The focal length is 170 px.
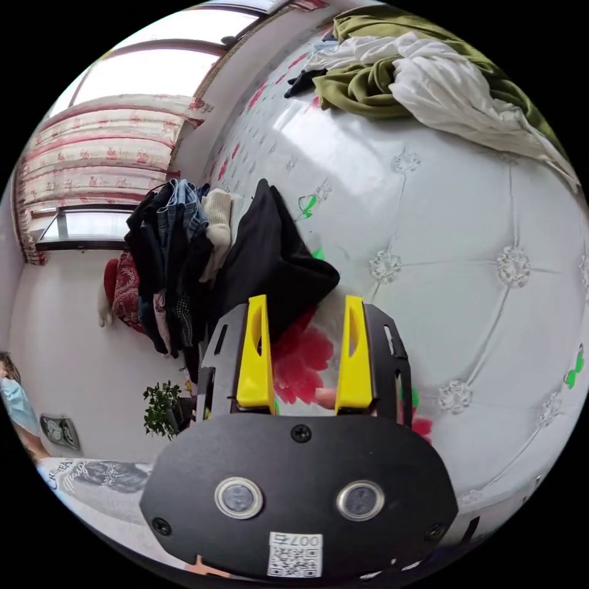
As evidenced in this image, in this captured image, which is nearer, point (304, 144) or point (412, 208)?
point (412, 208)

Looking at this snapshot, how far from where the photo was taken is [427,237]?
0.148 metres

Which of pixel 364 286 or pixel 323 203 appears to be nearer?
pixel 364 286

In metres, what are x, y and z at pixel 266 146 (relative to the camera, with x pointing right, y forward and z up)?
(-0.099, 0.449, 0.527)

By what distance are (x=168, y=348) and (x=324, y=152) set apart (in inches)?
41.70

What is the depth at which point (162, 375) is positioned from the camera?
52.41 inches

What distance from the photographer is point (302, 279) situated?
0.234 m

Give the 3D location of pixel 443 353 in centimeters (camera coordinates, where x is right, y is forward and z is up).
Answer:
(15.3, 13.3, -5.6)

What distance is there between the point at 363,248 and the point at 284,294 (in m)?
0.127

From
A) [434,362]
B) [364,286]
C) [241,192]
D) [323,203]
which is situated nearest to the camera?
[434,362]

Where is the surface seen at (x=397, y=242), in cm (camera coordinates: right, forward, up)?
(12.0, 17.4, 6.6)

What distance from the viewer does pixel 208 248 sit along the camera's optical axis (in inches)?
22.23

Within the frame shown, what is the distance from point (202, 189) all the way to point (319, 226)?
2.400 ft

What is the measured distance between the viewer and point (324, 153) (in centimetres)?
25.9

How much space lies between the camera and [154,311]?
61.6cm

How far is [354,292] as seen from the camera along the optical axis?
0.218m

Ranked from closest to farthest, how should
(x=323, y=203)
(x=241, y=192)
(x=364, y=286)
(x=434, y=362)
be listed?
(x=434, y=362)
(x=364, y=286)
(x=323, y=203)
(x=241, y=192)

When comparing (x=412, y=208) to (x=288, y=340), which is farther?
(x=288, y=340)

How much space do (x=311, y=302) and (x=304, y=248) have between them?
9.5 cm

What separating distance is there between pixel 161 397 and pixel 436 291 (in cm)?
173.0

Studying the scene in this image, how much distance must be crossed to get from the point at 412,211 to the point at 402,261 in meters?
0.062

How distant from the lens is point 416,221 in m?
0.155

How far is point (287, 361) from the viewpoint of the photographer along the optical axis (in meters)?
0.322
